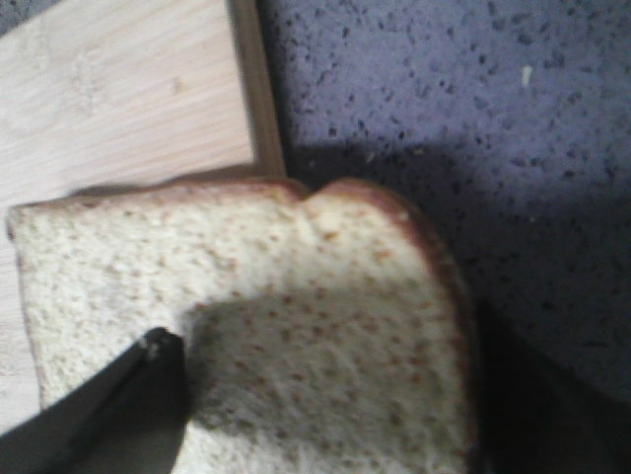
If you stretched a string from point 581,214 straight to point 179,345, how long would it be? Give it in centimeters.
9.9 cm.
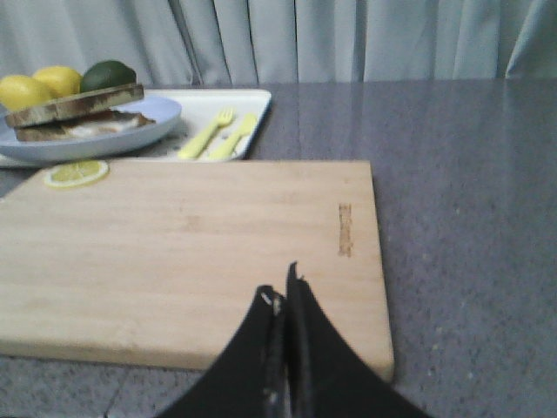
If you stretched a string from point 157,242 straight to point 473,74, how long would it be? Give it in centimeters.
60.5 cm.
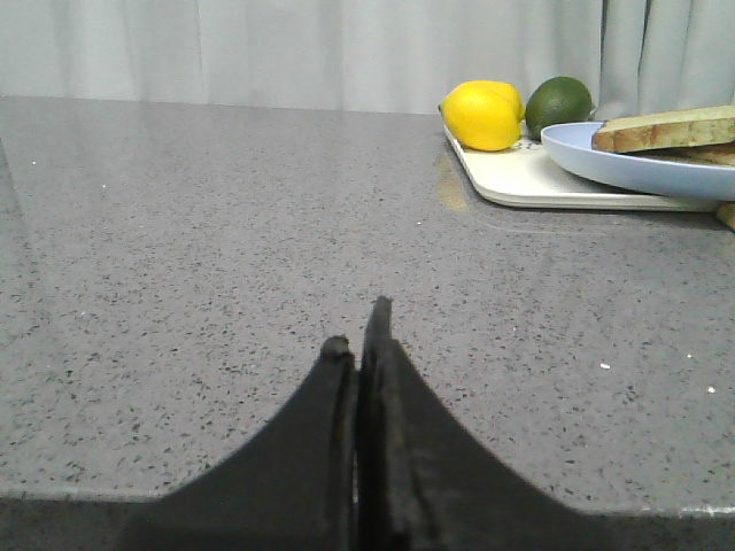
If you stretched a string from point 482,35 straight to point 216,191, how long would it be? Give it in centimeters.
43.8 cm.
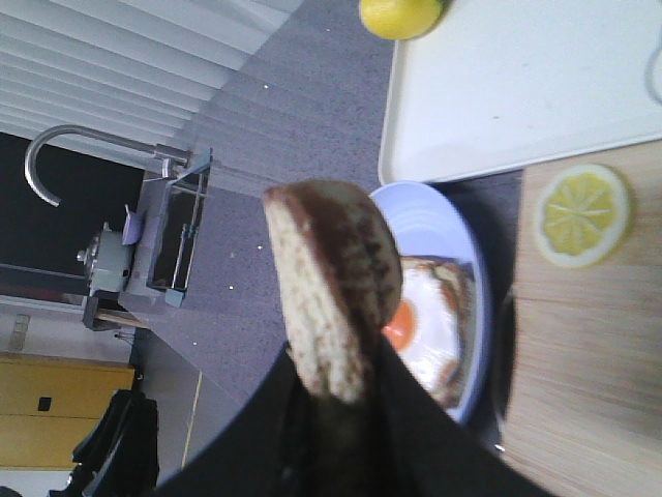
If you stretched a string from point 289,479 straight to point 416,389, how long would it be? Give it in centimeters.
3.0 cm.
